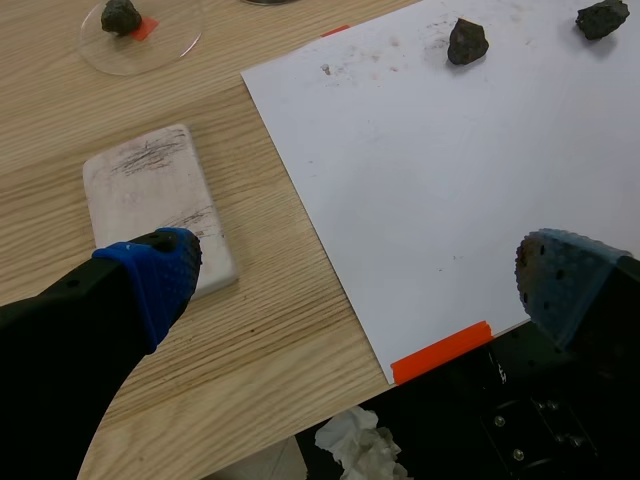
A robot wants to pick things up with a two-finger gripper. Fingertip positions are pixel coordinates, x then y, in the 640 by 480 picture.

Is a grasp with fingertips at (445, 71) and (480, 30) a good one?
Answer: Yes

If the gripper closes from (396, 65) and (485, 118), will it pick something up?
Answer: No

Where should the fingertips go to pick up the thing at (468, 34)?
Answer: [[437, 12], [488, 88]]

